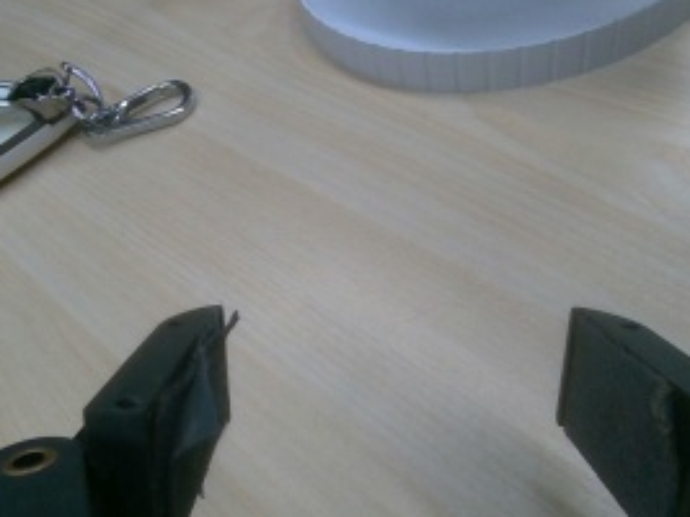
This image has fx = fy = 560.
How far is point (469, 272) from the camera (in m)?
0.16
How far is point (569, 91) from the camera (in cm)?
18.3
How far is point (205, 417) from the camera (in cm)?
8.6
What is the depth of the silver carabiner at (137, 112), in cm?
22.7
